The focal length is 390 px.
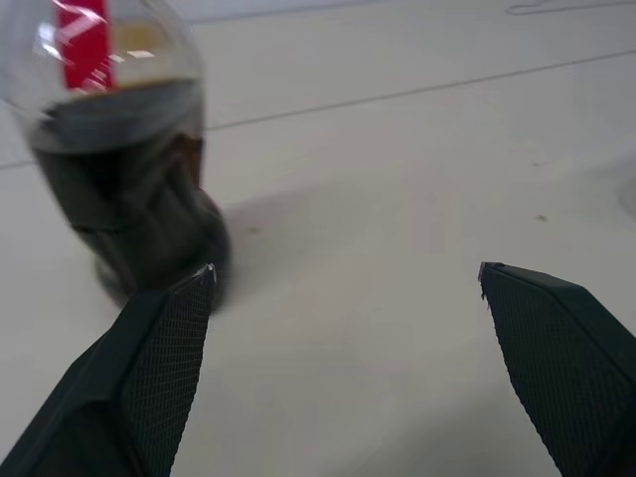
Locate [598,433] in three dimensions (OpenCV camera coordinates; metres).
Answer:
(0.045, 0.031, 0.062)

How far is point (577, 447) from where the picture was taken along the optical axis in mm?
67

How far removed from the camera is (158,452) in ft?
0.224

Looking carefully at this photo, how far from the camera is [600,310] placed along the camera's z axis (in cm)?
7.0

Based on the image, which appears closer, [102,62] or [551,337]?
[551,337]

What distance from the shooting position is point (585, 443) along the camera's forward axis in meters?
0.065

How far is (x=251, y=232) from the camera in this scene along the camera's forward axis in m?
0.209

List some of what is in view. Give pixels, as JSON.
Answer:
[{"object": "bottle", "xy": [119, 168]}]

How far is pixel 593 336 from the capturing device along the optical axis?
2.53 inches

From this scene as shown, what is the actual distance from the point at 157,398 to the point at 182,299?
0.81 inches

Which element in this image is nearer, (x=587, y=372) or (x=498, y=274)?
(x=587, y=372)

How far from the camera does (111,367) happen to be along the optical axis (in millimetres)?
61

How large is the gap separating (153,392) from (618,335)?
0.259ft

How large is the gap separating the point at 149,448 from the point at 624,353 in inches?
3.10

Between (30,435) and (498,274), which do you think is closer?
(30,435)

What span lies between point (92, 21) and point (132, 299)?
8.9cm

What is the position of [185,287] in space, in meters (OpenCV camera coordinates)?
(-0.028, 0.010, 0.084)

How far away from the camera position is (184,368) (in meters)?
0.081
